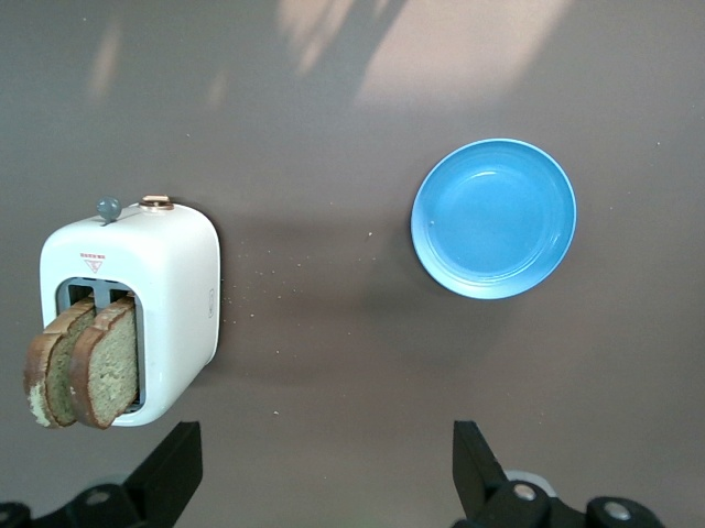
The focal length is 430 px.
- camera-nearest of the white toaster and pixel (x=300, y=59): The white toaster.
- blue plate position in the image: (x=494, y=218)
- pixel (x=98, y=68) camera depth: 0.514 m.
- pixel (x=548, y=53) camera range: 0.490 m.
